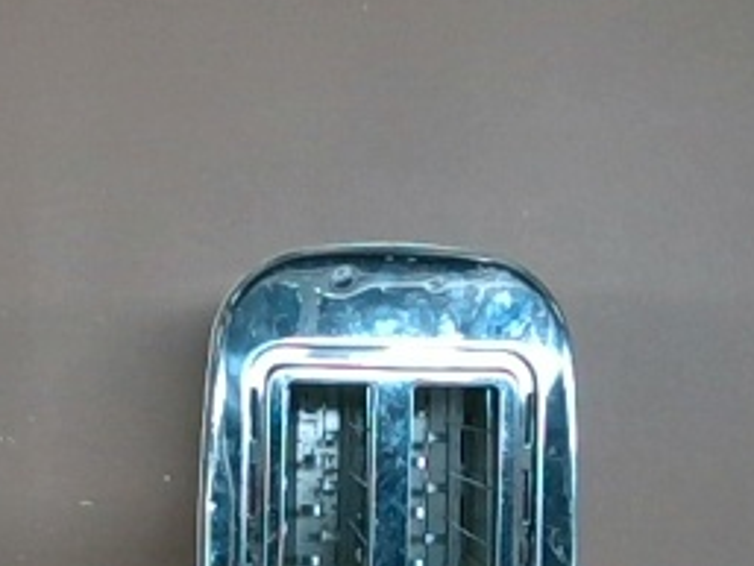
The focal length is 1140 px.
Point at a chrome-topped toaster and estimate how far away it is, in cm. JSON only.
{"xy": [397, 546], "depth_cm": 46.3}
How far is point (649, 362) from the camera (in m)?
0.65
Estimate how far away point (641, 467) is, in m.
0.65
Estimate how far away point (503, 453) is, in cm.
47.3
